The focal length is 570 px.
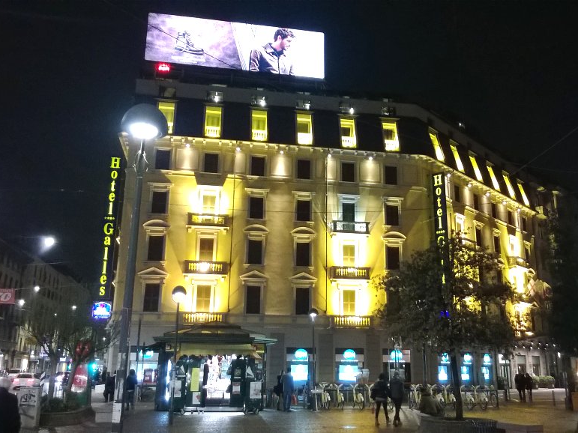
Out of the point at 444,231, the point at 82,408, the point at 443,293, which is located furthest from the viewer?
the point at 444,231

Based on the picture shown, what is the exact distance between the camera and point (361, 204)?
3991 centimetres

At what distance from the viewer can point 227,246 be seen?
37.6 metres

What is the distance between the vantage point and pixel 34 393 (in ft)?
54.7

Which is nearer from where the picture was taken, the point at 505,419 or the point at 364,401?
the point at 505,419

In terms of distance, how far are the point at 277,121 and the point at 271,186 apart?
4742 mm

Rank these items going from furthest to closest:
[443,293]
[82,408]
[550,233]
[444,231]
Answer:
1. [444,231]
2. [550,233]
3. [82,408]
4. [443,293]

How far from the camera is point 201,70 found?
142ft

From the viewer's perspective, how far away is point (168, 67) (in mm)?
41683

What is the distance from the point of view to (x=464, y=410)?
26.1 meters

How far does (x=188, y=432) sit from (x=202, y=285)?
20.3 meters

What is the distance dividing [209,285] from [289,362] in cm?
705

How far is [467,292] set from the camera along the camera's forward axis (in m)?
16.5

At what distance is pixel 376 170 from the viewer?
40.5 metres

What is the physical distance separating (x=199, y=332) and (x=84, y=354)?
16.1 ft

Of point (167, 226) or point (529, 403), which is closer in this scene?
point (529, 403)

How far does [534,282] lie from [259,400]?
31300 millimetres

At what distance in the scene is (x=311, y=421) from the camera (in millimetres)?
20344

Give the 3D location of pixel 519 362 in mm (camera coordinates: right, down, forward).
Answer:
(19472, 12303, 47638)

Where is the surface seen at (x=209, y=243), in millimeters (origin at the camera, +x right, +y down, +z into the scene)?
(-5162, 1782, 37678)

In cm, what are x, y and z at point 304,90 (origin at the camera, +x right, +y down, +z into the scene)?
(120, -961, 4368)

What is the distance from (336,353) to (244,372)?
1433 cm

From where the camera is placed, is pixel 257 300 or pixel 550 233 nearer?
pixel 550 233
